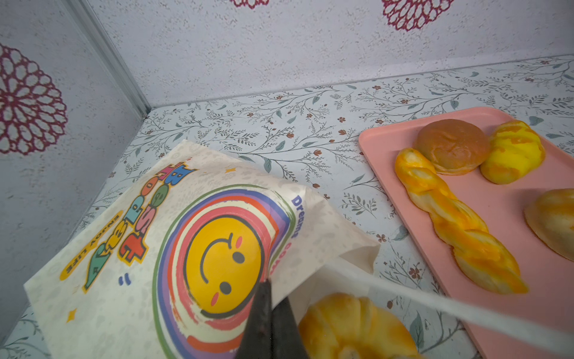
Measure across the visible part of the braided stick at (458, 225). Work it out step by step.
Physical size ≈ 4.9 cm
Edges: (442, 239), (474, 212)
Size in the image = √((474 − 442)² + (239 − 212)²) = 42 px
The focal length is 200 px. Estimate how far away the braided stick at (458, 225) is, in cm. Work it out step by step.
Distance from the camera = focal length × physical size / size in the image = 200 × 4.9 / 42 = 23.3 cm
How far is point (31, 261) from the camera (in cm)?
34.8
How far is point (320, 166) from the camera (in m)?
0.367
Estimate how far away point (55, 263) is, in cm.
17.6
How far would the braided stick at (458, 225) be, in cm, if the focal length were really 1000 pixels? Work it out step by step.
Distance from the camera = focal length × physical size / size in the image = 1000 × 4.9 / 42 = 116.7 cm
